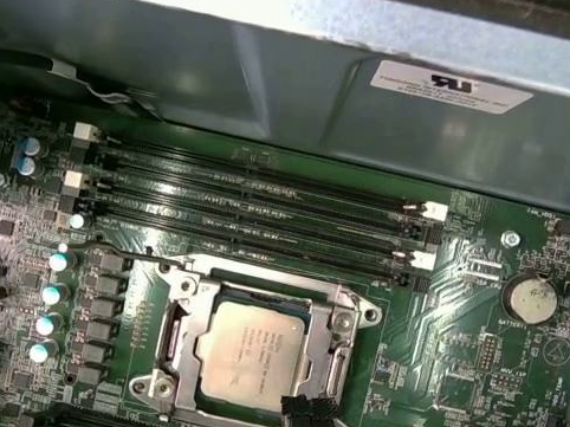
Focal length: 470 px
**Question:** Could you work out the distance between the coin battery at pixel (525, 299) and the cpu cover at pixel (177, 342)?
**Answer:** 0.151 m

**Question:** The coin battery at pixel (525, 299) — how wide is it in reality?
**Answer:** 0.023 m

